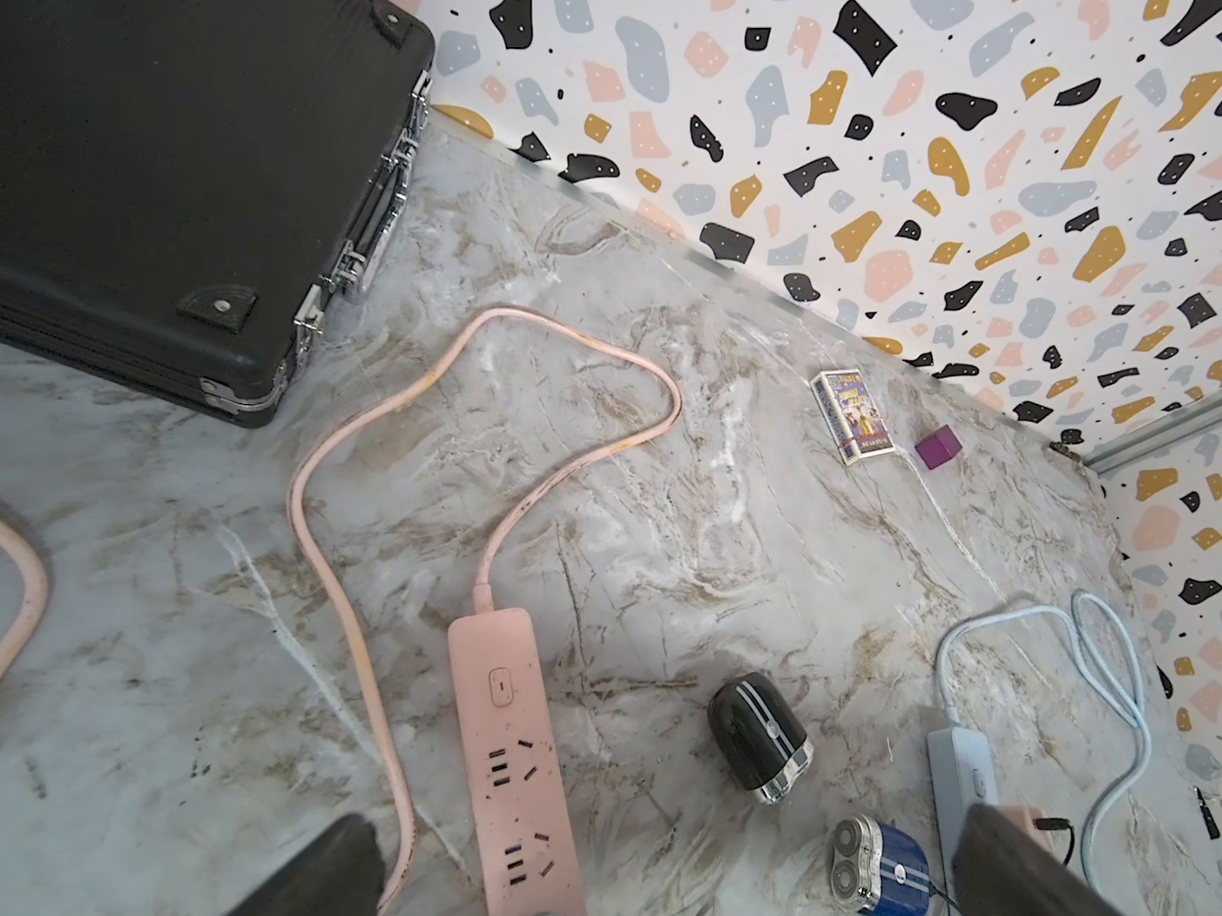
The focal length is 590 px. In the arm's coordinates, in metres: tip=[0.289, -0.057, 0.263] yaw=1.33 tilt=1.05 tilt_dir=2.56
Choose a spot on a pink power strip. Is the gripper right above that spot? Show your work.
Pink power strip: at (529, 861)
Spot straight below the gripper: (415, 841)
Error right in the picture ≈ 0.049 m
Error up in the picture ≈ -0.008 m
Picture right, in the arm's axes = (cos(yaw), sin(yaw)) = (cos(1.33), sin(1.33)) = (0.238, 0.971)
Picture up, in the arm's axes = (-sin(yaw), cos(yaw)) = (-0.971, 0.238)
Move = error right * picture right + error up * picture up = 0.049 * (0.238, 0.971) + (-0.008) * (-0.971, 0.238) = (0.019, 0.046) m
New position = tip + move = (0.289, -0.057) + (0.019, 0.046) = (0.308, -0.011) m
Distance to move = sqrt(0.019^2 + 0.046^2) = 0.050 m
Lined up (within 0.02 m)? 0.050 >= 0.02, so no
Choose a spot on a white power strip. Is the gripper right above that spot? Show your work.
White power strip: at (959, 749)
Spot straight below the gripper: (415, 841)
Error right in the picture ≈ 0.384 m
Error up in the picture ≈ 0.056 m
Picture right, in the arm's axes = (cos(yaw), sin(yaw)) = (cos(1.33), sin(1.33)) = (0.238, 0.971)
Picture up, in the arm's axes = (-sin(yaw), cos(yaw)) = (-0.971, 0.238)
Move = error right * picture right + error up * picture up = 0.384 * (0.238, 0.971) + 0.056 * (-0.971, 0.238) = (0.037, 0.386) m
New position = tip + move = (0.289, -0.057) + (0.037, 0.386) = (0.326, 0.329) m
Distance to move = sqrt(0.037^2 + 0.386^2) = 0.388 m
Lined up (within 0.02 m)? 0.388 >= 0.02, so no
